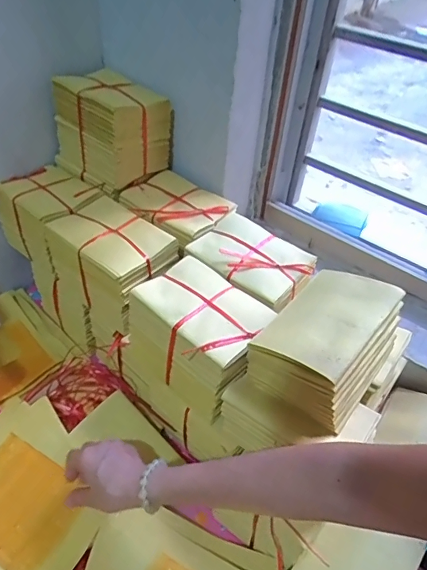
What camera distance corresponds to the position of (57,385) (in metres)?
0.738

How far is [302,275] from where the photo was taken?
63.4 centimetres

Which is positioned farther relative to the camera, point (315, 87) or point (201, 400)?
point (315, 87)

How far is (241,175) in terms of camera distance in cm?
84.0

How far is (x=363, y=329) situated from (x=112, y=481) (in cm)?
31.7

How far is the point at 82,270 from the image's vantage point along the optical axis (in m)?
0.652

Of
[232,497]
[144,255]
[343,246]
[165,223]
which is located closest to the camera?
[232,497]

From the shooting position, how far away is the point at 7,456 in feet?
2.090

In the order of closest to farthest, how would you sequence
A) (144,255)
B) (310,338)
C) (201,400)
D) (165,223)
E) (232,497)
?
(232,497) < (310,338) < (201,400) < (144,255) < (165,223)

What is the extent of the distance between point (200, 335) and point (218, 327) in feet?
0.085

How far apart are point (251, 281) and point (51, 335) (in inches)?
16.47

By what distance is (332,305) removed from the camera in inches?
20.41

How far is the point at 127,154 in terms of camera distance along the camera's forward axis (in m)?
0.720

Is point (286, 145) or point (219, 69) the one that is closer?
point (219, 69)

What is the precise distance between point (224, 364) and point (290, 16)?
0.536 meters

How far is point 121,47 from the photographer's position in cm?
77.6

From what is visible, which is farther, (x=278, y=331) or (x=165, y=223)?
(x=165, y=223)

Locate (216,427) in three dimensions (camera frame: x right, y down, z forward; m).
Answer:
(0.003, 0.184, 0.577)

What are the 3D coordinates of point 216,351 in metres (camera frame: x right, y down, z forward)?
(0.003, 0.078, 0.516)

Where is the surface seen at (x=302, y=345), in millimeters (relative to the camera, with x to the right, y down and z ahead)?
(95, 64, 472)

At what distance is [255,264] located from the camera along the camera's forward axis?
629mm

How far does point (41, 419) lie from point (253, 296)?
370mm

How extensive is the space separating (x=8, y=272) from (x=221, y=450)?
54.4cm
